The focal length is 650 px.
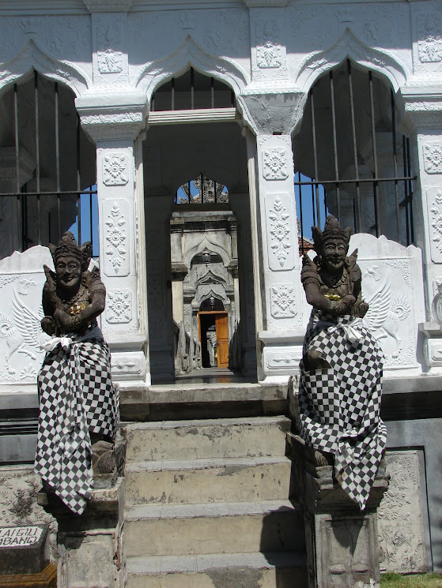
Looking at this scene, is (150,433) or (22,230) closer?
(150,433)

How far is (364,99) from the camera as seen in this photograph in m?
10.6

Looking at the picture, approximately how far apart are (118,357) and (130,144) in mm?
2554

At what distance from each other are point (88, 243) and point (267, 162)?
300cm

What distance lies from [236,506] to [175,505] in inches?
22.2

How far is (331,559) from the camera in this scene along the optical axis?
4.90 meters

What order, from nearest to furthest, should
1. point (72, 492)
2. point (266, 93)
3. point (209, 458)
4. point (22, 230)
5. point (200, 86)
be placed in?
1. point (72, 492)
2. point (209, 458)
3. point (266, 93)
4. point (22, 230)
5. point (200, 86)

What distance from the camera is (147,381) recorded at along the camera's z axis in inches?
297

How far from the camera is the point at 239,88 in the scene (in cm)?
794

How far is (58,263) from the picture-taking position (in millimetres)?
5312

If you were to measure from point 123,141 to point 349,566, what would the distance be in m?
5.30

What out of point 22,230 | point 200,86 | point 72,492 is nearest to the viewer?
point 72,492

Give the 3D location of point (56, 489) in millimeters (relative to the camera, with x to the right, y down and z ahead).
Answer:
(-1202, 1434, 4746)

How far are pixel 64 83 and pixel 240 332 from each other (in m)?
6.17

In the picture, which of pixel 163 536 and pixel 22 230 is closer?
pixel 163 536

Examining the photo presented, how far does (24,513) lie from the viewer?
669 centimetres

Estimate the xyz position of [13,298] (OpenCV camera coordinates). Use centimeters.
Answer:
(-240, 6, 754)

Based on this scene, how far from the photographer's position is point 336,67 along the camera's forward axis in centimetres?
804

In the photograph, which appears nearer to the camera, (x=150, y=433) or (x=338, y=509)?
(x=338, y=509)

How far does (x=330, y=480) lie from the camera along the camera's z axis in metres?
4.84

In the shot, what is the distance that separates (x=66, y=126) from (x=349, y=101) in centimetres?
504

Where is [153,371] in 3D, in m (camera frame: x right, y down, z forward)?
(-1.29, 1.47, 12.28)

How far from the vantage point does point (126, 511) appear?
579cm
